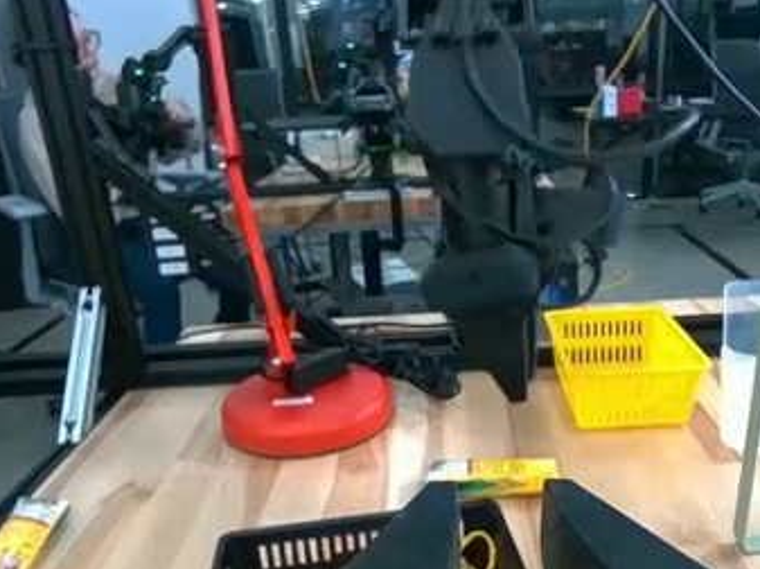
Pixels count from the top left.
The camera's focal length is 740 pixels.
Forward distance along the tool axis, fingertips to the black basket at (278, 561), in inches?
9.9
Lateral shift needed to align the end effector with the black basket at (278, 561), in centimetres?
10.1 to the left
